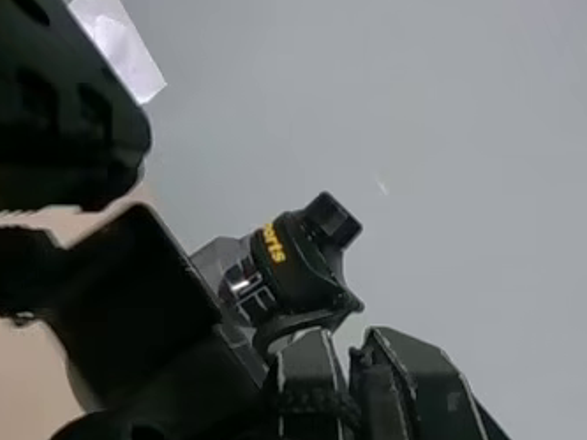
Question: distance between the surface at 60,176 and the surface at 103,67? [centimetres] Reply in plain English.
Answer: Roughly 1.9 centimetres in a straight line.

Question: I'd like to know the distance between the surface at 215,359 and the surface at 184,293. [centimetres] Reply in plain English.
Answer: Straight line: 1.5 centimetres.

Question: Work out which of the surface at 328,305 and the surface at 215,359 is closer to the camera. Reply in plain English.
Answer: The surface at 215,359, by the look of it.

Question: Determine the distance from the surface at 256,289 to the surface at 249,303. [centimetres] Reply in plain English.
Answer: Estimated: 1.0 centimetres.

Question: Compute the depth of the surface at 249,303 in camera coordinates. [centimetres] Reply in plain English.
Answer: 41.7 centimetres or so.

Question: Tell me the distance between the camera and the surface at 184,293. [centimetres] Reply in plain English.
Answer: Around 12.1 centimetres.

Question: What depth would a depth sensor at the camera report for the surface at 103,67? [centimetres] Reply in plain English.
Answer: 9.8 centimetres or so.

